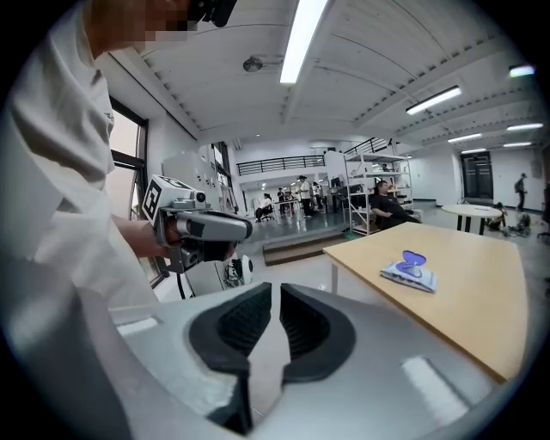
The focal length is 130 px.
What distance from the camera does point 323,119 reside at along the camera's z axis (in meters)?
2.64

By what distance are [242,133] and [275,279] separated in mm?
2959

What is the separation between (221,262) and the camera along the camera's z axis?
169.7 cm

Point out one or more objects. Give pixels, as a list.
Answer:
- pack (412, 271)

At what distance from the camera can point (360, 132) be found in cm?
286.5

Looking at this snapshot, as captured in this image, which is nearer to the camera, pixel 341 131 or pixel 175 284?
pixel 175 284

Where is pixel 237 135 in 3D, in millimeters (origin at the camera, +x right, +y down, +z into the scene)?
(-844, -1833, 2482)

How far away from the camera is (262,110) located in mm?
2120

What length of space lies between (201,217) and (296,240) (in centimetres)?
287.1

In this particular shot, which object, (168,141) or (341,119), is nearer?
(168,141)

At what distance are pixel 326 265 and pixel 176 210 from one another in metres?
2.31

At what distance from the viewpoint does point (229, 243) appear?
0.21 metres

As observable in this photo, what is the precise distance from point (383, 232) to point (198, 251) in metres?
1.22

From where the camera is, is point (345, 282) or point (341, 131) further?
point (341, 131)

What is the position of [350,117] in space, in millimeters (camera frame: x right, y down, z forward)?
(1866, -2576, 2507)

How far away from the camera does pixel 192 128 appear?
1.98 m

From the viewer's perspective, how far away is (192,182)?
1.35 meters

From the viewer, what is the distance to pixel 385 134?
291.9 centimetres
